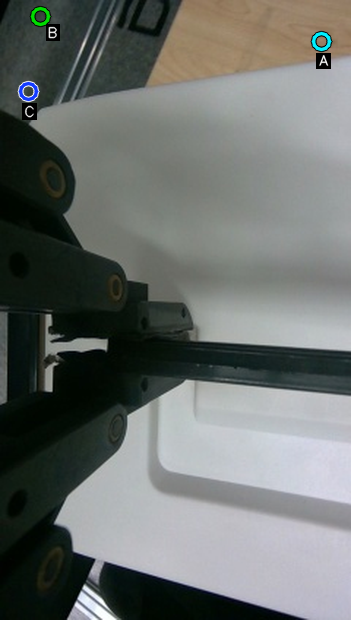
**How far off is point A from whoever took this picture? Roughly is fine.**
27 centimetres

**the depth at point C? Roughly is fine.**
111 centimetres

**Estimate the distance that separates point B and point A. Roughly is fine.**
129 centimetres

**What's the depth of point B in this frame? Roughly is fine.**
110 centimetres

